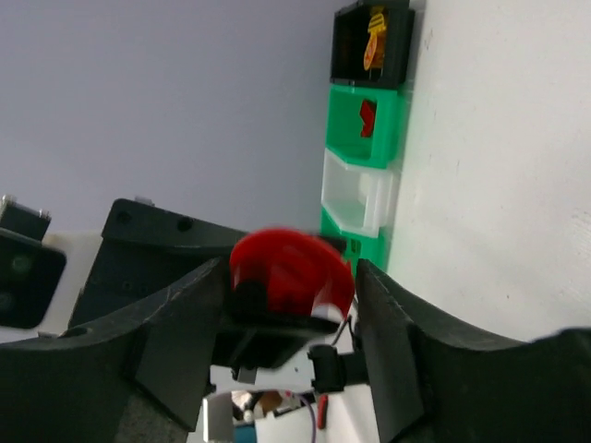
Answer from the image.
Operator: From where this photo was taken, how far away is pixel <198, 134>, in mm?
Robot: Roughly 767 millimetres from the viewpoint.
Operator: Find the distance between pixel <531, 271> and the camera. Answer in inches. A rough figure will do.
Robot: 13 inches.
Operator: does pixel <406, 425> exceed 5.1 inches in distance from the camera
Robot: No
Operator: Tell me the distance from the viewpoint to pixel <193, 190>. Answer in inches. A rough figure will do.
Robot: Roughly 32 inches from the viewpoint.
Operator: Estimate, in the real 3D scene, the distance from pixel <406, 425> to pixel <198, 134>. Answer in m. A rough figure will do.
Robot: About 0.77 metres, straight-line.
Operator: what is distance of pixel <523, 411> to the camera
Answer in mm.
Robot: Looks like 40 millimetres.
